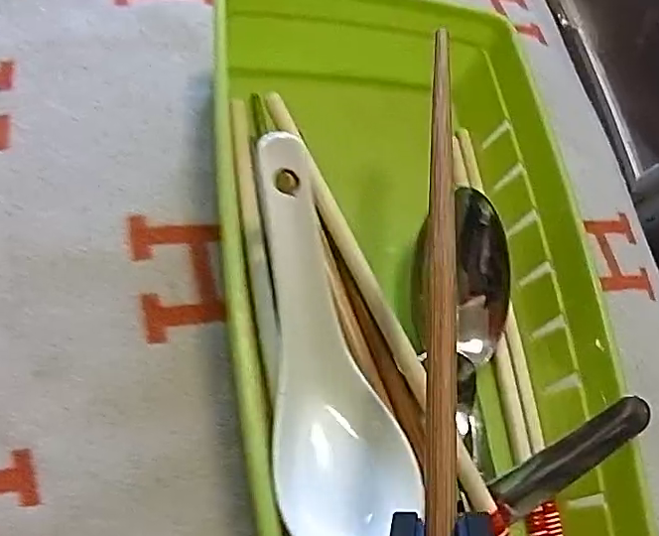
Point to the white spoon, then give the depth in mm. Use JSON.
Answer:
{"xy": [333, 441], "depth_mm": 165}

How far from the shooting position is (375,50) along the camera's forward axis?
23.8 cm

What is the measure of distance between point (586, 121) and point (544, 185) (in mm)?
110

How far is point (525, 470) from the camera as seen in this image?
16.8 cm

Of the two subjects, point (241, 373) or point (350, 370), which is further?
point (350, 370)

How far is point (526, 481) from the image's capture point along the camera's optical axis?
0.547 ft

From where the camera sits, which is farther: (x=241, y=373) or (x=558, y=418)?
(x=558, y=418)

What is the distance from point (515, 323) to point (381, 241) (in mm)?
58

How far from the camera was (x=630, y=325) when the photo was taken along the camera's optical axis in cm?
24.4

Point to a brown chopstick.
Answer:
(440, 262)

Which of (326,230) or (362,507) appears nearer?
(362,507)

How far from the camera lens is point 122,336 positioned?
18.4 centimetres

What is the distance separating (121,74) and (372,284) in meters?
0.132

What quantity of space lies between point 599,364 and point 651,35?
599 millimetres

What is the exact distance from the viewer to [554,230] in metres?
0.204

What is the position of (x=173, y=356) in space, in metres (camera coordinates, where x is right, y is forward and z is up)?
(-0.049, 0.185, -0.026)

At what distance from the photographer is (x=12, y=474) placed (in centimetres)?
15.7

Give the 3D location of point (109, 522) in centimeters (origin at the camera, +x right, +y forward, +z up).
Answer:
(-6.7, 15.9, -7.0)

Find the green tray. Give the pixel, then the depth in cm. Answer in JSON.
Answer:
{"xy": [532, 183], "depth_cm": 21.5}

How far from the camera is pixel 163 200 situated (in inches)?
8.13
